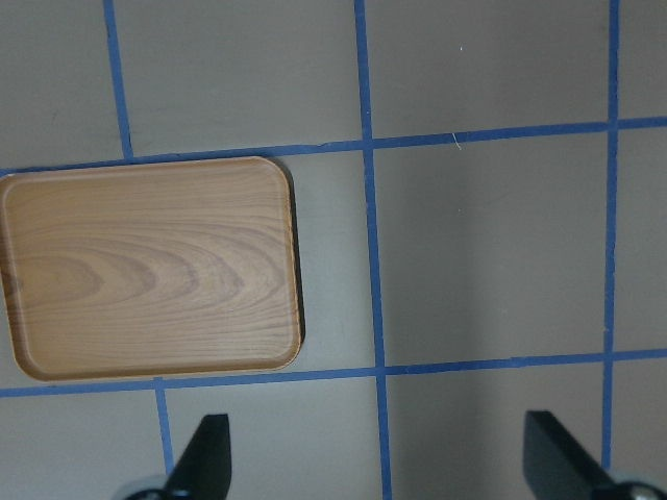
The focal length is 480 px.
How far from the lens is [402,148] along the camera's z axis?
18.77 inches

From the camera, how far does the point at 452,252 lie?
19.36 inches

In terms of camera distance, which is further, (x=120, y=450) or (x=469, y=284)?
(x=120, y=450)

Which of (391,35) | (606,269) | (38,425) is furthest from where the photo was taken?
(38,425)

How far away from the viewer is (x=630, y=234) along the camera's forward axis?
1.593 ft

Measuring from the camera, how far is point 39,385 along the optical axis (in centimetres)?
52.2

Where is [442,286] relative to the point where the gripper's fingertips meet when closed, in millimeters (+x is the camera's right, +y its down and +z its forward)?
(96, -19, 337)

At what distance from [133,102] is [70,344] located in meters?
0.263

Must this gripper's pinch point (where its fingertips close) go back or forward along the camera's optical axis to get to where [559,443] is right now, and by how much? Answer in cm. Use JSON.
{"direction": "back", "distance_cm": 3.5}

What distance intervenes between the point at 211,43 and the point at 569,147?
1.193 ft

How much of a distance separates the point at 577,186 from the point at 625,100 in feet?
0.304

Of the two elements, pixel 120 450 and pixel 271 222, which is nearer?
pixel 271 222

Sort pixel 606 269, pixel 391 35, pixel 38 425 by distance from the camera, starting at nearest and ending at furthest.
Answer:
pixel 391 35, pixel 606 269, pixel 38 425

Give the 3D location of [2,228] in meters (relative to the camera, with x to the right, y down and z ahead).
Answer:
(-0.345, -0.021, 0.493)

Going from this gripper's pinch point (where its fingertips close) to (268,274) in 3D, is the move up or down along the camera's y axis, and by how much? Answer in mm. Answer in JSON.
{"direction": "up", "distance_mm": 32}

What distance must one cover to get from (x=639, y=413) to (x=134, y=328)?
0.546 m

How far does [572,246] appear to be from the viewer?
1.602ft

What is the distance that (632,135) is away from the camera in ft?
1.543

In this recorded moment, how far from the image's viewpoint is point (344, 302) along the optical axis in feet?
1.647

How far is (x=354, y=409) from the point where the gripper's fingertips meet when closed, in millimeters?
378

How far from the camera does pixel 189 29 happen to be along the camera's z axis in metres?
0.463

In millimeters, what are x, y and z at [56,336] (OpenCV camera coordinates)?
(-299, 94, 512)

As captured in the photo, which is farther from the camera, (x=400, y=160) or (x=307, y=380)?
(x=307, y=380)

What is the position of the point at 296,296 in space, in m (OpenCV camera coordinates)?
(-0.042, 0.048, 0.492)

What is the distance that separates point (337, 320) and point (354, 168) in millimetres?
158

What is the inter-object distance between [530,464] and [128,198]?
45.3 centimetres

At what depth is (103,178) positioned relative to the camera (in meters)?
0.486
